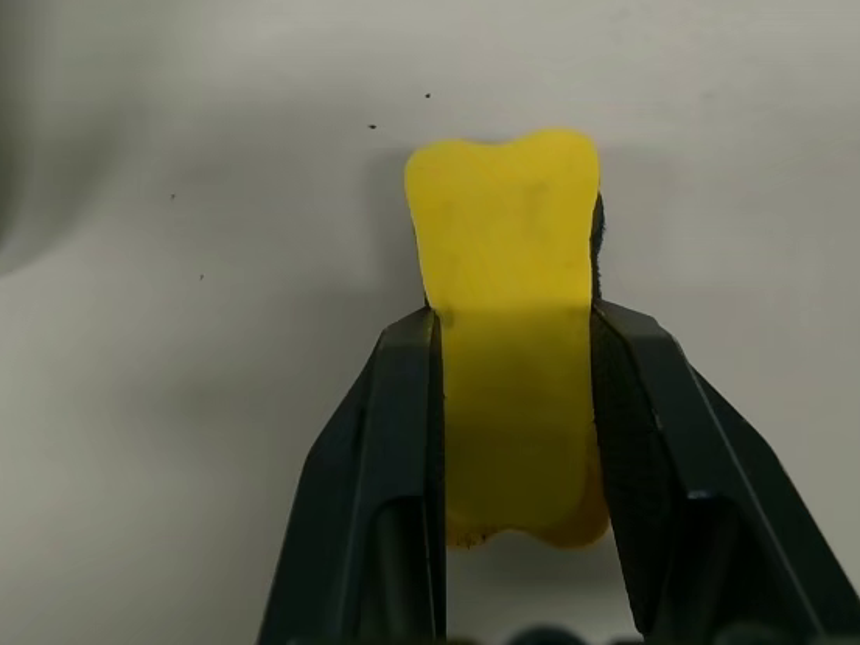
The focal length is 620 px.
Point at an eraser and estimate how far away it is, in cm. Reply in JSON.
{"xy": [510, 319], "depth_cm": 9.2}
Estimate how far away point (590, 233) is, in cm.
9.9
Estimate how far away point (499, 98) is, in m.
0.122
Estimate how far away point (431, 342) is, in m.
0.080
